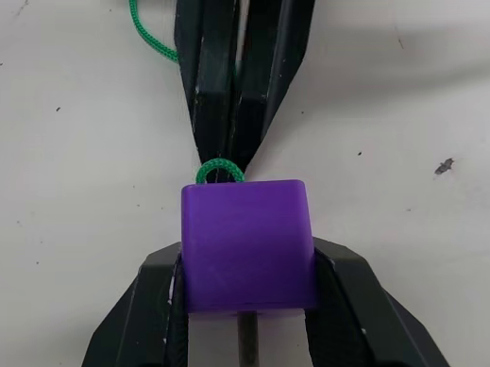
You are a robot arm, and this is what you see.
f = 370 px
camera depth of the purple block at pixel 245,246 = 79 millimeters
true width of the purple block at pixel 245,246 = 28 millimeters
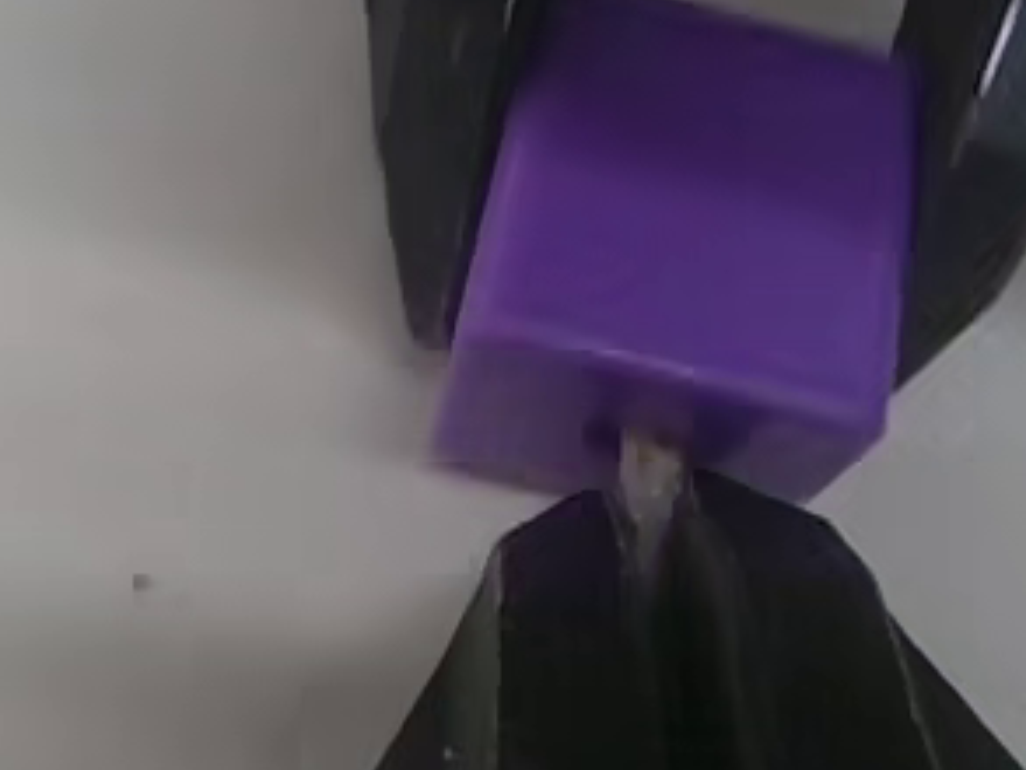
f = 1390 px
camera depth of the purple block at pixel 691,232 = 93 millimeters
